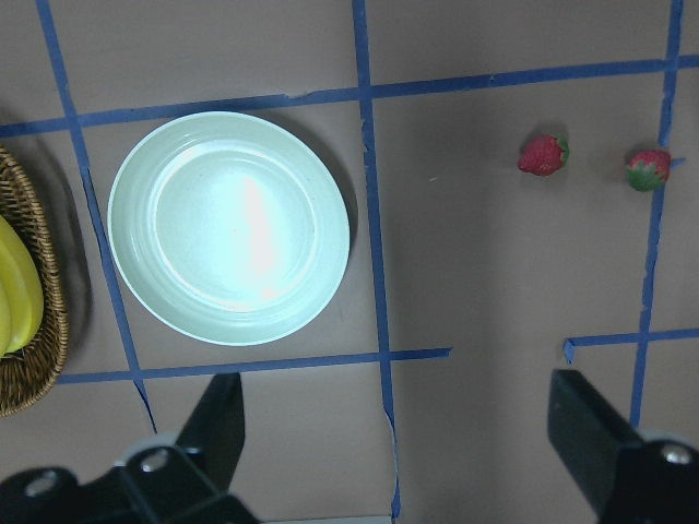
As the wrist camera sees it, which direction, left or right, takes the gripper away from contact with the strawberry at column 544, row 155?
left

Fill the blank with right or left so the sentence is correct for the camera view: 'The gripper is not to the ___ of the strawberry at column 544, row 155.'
right

